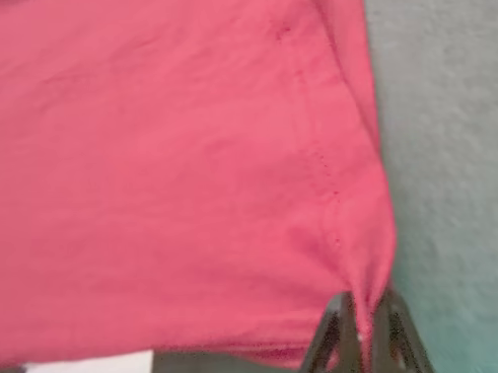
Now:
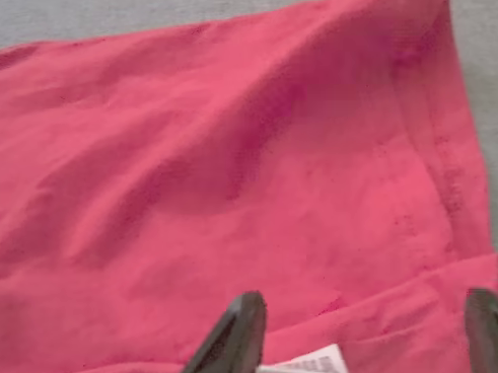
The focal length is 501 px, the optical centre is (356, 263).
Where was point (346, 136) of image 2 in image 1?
hidden
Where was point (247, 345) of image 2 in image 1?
on the gripper
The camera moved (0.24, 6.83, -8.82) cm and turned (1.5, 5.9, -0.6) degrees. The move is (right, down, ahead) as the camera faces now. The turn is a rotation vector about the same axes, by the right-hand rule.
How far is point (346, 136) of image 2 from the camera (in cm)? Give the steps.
Match in image 1: hidden, so can't triangulate
Depth ≈ 19.5 cm
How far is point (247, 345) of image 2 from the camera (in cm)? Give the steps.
Match in image 1: it moves with the camera, so can't triangulate
Depth ≈ 9.3 cm
